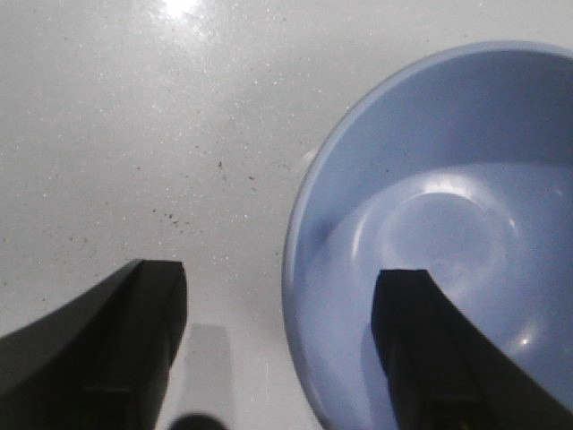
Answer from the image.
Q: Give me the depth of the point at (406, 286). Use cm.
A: 10
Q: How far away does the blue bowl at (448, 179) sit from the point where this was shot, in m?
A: 0.18
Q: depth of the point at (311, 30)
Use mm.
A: 177
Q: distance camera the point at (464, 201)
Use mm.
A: 178
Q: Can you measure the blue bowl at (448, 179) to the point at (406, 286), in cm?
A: 9
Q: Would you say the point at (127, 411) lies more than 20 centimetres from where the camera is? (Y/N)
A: N
